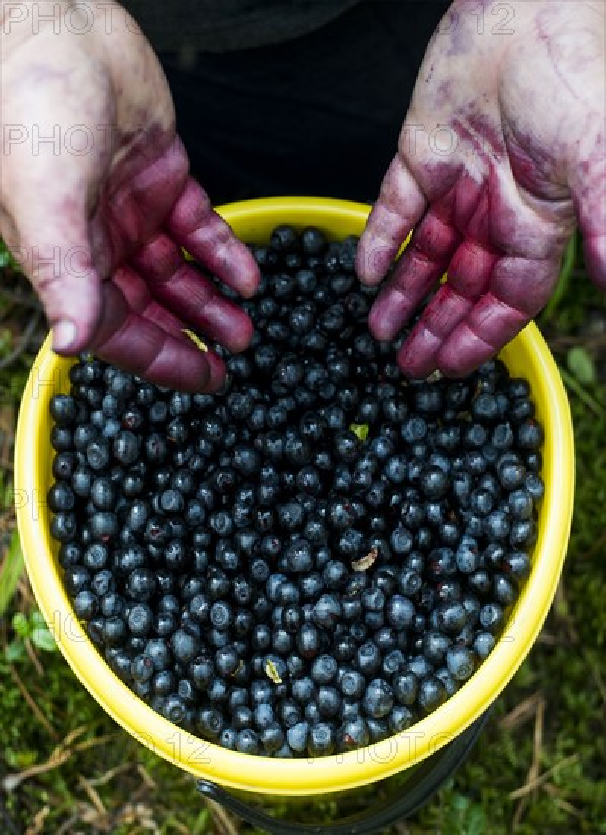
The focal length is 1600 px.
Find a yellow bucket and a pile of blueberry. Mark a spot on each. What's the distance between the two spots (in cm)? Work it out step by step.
Yellow bucket: at (344, 762), depth ≈ 59.6 cm
Pile of blueberry: at (295, 523), depth ≈ 62.5 cm
Gap across the image ≈ 8.9 cm
Depth gap = 62.5 − 59.6 = 2.9 cm
Total distance = √(gap across the image² + depth gap²) = √(8.9² + 2.9²) = 9.4 cm
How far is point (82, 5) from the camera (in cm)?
58.3
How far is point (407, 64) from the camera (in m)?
0.736
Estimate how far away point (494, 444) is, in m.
0.641
